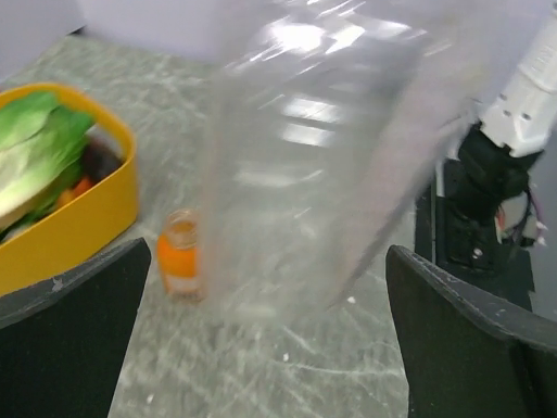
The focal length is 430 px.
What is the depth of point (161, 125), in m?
0.683
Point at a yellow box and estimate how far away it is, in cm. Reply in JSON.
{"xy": [67, 238], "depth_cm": 44.6}
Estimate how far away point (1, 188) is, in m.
0.394
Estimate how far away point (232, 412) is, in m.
0.416
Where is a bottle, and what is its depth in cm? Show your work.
Pixel: (178, 238)
Edges: (157, 258), (195, 255)
Span in pixels = √((195 − 157)² + (258 − 255)²) = 38 px
True span ≈ 4.0 cm
Distance from the camera = focal length × true span ÷ span in pixels = 430 × 4.0 ÷ 38 = 45.3 cm
